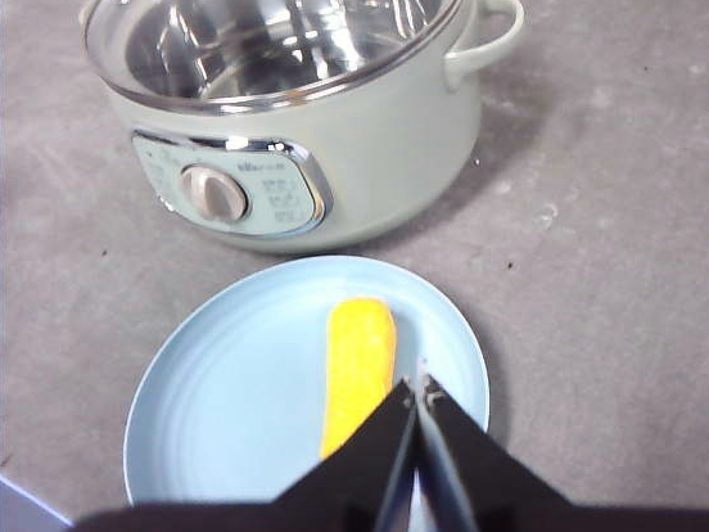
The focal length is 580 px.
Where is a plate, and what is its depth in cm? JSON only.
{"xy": [224, 428], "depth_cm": 33.5}
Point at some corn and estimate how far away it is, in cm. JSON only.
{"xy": [361, 325], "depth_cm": 33.1}
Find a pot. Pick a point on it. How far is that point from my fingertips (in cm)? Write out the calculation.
Where the fingertips would meet: pixel (418, 391), depth ~ 13.4 cm
Pot: pixel (298, 108), depth ~ 30.1 cm
Forward = object depth - fingertip depth = 30.1 - 13.4 = 16.7 cm
Right of the fingertips ~ -6.2 cm
Down from the fingertips ~ -11.5 cm
Distance = sqrt(forward**2 + right**2 + down**2) = sqrt(16.7**2 + (-6.2)**2 + (-11.5)**2) = 21.2 cm
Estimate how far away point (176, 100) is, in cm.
30.7
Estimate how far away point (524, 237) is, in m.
0.398
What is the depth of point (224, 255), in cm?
42.2
